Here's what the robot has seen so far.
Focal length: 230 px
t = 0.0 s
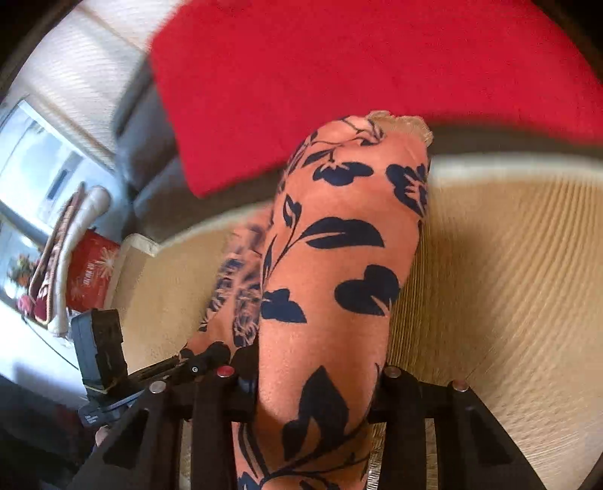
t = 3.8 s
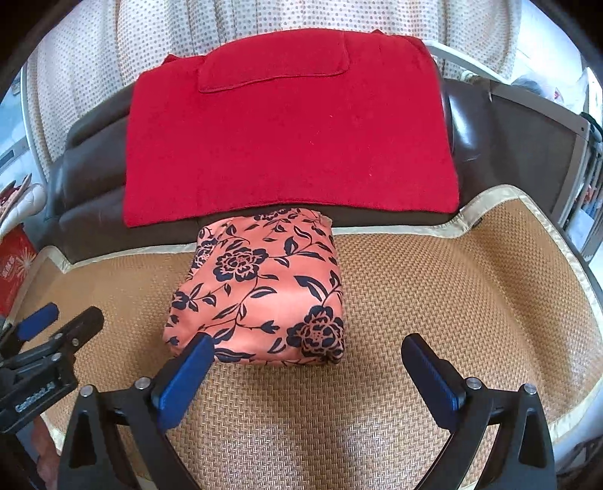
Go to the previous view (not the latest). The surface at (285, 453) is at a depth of 60 mm.
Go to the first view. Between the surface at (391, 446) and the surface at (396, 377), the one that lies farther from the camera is the surface at (396, 377).
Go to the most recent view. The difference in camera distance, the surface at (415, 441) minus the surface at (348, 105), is -162 mm.
